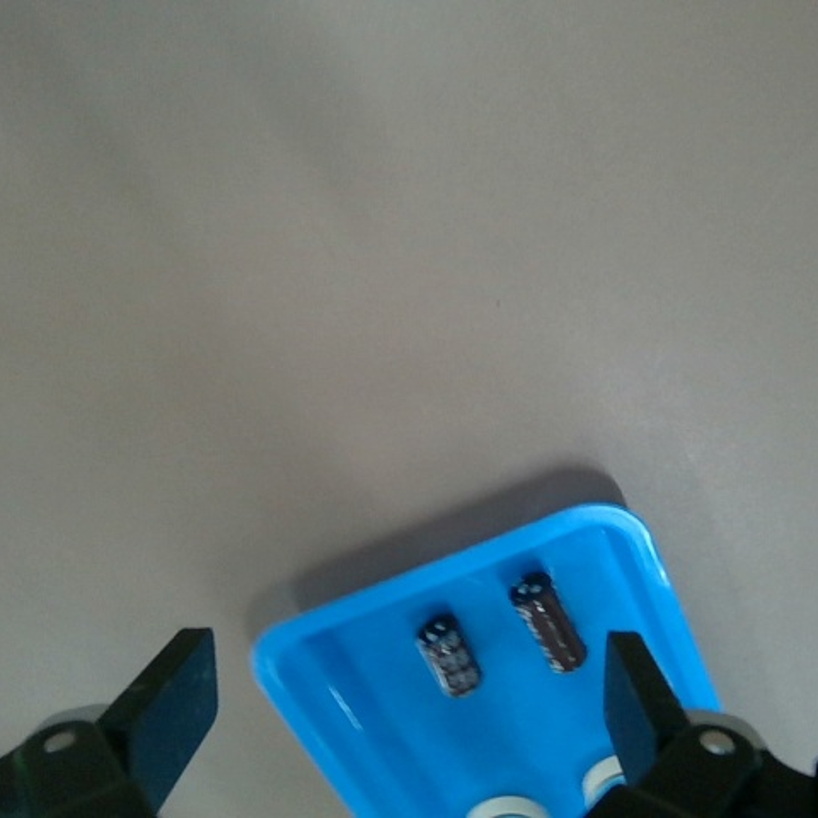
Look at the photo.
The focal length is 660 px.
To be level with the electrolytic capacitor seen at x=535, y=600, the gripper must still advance 0.234 m.
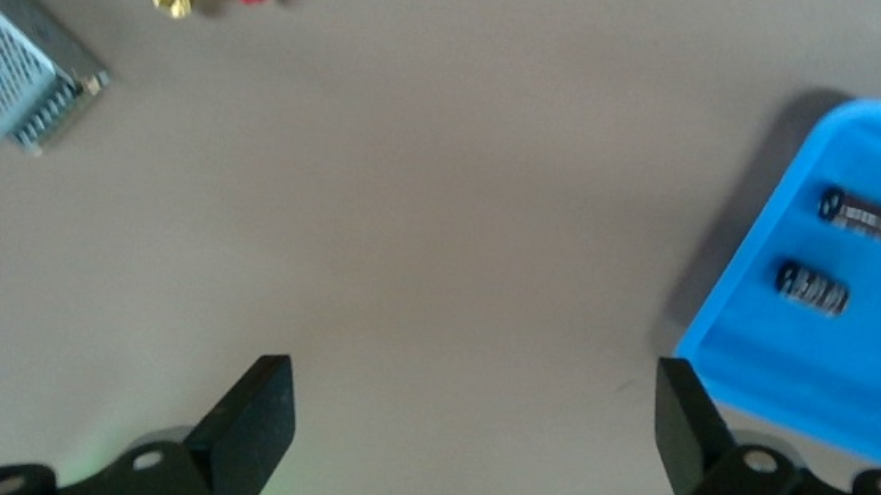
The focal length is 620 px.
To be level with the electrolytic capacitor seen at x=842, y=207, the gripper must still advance 0.280 m.
